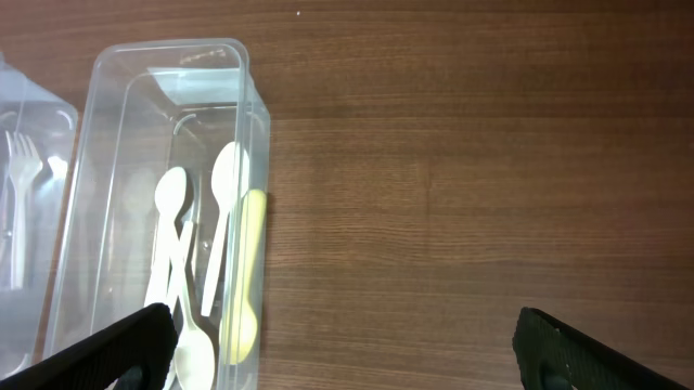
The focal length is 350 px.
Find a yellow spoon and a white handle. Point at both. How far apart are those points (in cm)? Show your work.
Yellow spoon: pixel (244, 320), depth ≈ 31.5 cm
White handle: pixel (220, 242), depth ≈ 34.6 cm
Offset in the image plane ≈ 7.3 cm
Depth offset = 34.6 − 31.5 = 3.1 cm
Distance = √(offset in the image plane² + depth offset²) = √(7.3² + 3.1²) = 7.9 cm
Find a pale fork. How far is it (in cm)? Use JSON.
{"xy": [25, 160], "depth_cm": 38.7}
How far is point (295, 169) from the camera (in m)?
0.358
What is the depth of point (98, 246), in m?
0.296
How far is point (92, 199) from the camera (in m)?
0.289
